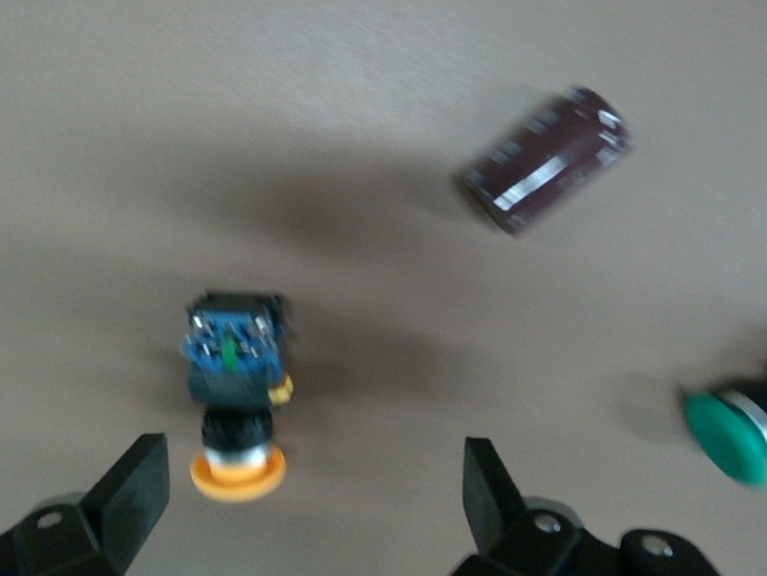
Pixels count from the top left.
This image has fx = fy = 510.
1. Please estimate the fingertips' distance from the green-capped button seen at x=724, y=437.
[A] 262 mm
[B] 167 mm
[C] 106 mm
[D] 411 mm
[B] 167 mm
